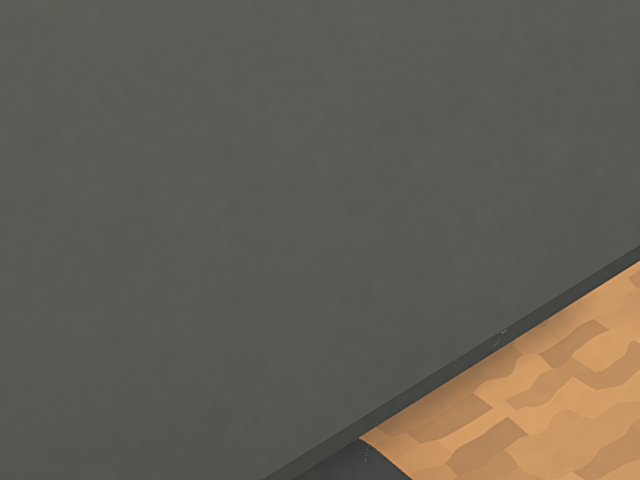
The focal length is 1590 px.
1. camera to the spot at pixel (x=241, y=246) distance pls
Roughly 498 millimetres.
2. How far back from the lens is the spot at pixel (x=408, y=391)?
Estimated at 614 millimetres.
3. What's the camera's distance to the spot at pixel (x=33, y=422)?
I'd say 474 millimetres.
4. The spot at pixel (x=258, y=325) is further than the spot at pixel (x=38, y=237) by how much?
Something like 89 millimetres.
5. The spot at pixel (x=408, y=391) from the spot at pixel (x=241, y=246), distance?
approx 142 millimetres
